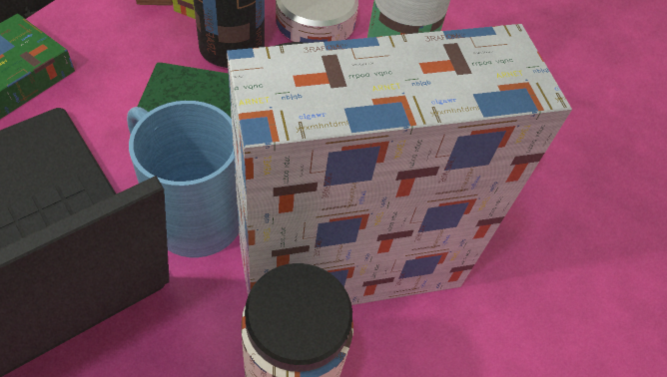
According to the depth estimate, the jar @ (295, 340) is 31.4 centimetres from the camera.
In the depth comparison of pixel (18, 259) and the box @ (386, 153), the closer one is pixel (18, 259).
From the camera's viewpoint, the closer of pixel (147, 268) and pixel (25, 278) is pixel (25, 278).
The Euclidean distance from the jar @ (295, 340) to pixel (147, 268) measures 12.2 centimetres.
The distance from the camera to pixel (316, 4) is 60.1 centimetres.
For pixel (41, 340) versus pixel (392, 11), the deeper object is pixel (392, 11).
